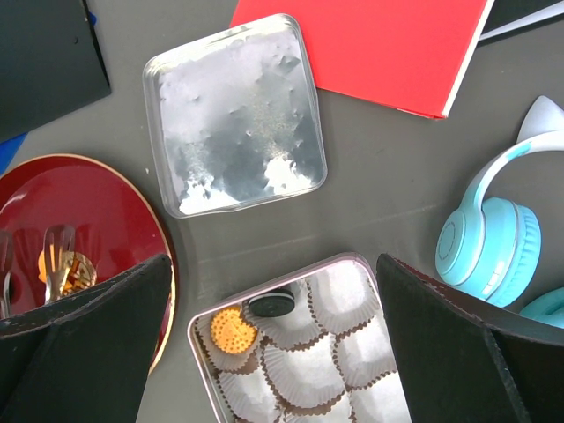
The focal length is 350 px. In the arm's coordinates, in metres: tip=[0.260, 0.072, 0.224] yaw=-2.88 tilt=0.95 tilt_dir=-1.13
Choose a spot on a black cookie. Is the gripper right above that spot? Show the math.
Black cookie: pixel (271, 304)
Where the gripper would land: (325, 245)
Error right in the picture ≈ -0.047 m
Error up in the picture ≈ -0.056 m
Picture right, in the arm's axes = (cos(yaw), sin(yaw)) = (cos(-2.88), sin(-2.88)) = (-0.966, -0.259)
Picture up, in the arm's axes = (-sin(yaw), cos(yaw)) = (0.259, -0.966)
Move = error right × picture right + error up × picture up = -0.047 × (-0.966, -0.259) + (-0.056) × (0.259, -0.966) = (0.031, 0.066) m
Target = tip + move = (0.260, 0.072) + (0.031, 0.066) = (0.291, 0.138) m
Distance to move = √(0.031² + 0.066²) = 0.073 m
Lined up (within 0.02 m)? 0.073 ≥ 0.02, so no
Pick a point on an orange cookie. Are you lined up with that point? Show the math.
Orange cookie: pixel (231, 329)
Where the gripper would land: (325, 245)
Error right in the picture ≈ -0.096 m
Error up in the picture ≈ -0.087 m
Picture right, in the arm's axes = (cos(yaw), sin(yaw)) = (cos(-2.88), sin(-2.88)) = (-0.966, -0.259)
Picture up, in the arm's axes = (-sin(yaw), cos(yaw)) = (0.259, -0.966)
Move = error right × picture right + error up × picture up = -0.096 × (-0.966, -0.259) + (-0.087) × (0.259, -0.966) = (0.070, 0.109) m
Target = tip + move = (0.260, 0.072) + (0.070, 0.109) = (0.330, 0.181) m
Distance to move = √(0.070² + 0.109²) = 0.130 m
Lined up (within 0.02 m)? 0.130 ≥ 0.02, so no
